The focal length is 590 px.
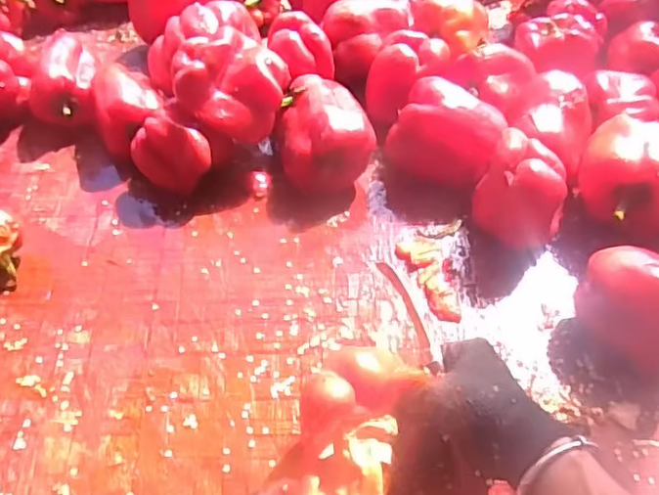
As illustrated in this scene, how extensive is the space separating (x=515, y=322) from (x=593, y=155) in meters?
0.17

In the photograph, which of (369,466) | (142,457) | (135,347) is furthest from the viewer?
(135,347)

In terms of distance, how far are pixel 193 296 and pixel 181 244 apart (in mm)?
65

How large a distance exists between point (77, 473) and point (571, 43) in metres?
0.63

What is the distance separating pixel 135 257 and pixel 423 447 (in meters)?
0.32

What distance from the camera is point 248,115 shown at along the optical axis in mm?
572

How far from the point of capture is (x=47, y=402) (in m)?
0.48

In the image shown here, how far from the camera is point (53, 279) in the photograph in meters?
0.55

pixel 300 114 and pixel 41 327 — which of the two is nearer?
pixel 41 327

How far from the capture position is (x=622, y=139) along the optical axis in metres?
0.53

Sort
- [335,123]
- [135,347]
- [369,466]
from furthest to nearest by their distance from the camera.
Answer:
[335,123]
[135,347]
[369,466]

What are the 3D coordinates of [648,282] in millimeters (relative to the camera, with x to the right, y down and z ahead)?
(242, 26, 445)

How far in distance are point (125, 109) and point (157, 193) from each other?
9.0 centimetres

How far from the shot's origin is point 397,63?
0.60 meters

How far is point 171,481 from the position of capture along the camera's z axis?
1.452 ft

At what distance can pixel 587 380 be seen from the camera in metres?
0.48

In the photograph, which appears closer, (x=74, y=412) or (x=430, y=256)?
(x=74, y=412)

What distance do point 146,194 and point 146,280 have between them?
0.13 meters

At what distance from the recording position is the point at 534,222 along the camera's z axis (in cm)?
52.8

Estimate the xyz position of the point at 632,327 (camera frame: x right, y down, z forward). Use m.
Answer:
(0.237, 0.062, 0.459)

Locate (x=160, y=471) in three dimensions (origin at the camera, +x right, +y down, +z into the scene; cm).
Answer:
(-12.9, 17.0, 44.8)

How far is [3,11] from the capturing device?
0.75m
